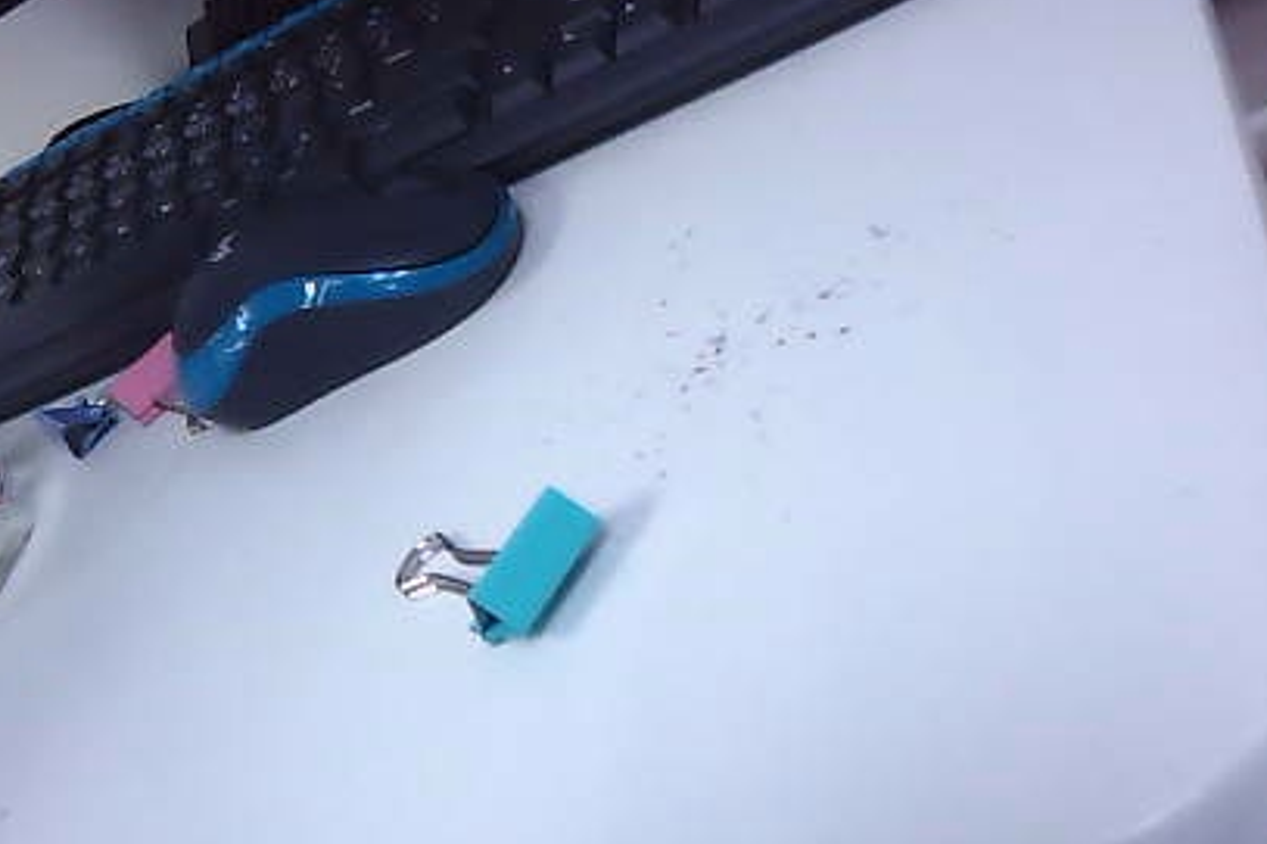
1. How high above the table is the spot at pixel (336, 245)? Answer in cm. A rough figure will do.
3 cm
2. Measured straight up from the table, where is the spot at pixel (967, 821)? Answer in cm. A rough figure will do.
0 cm
